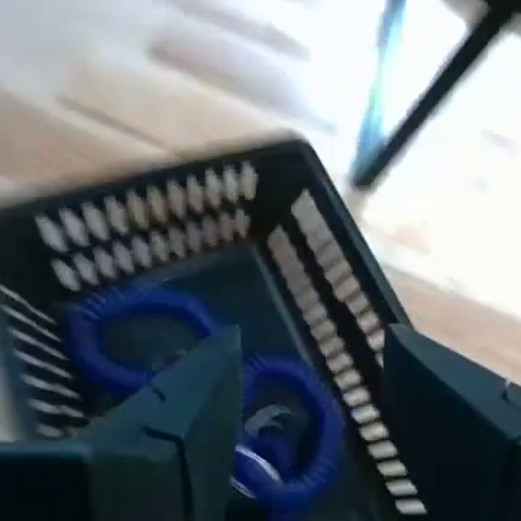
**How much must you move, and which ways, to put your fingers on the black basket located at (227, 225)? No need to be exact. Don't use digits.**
Left: three centimetres, then up: zero centimetres, then forward: nine centimetres

